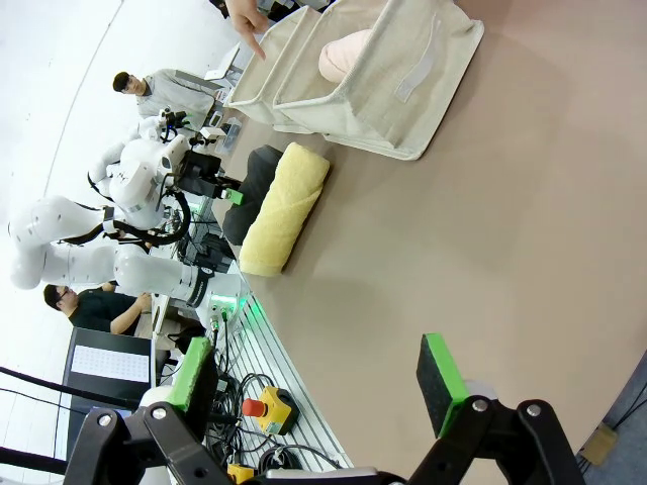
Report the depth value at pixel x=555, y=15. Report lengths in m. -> about 0.285 metres
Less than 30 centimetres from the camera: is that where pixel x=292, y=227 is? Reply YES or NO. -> NO
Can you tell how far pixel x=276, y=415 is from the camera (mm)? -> about 687 millimetres
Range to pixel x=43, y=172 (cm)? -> about 354.1 centimetres
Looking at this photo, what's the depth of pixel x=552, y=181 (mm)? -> about 267 millimetres
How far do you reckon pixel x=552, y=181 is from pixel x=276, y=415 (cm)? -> about 64.6 centimetres
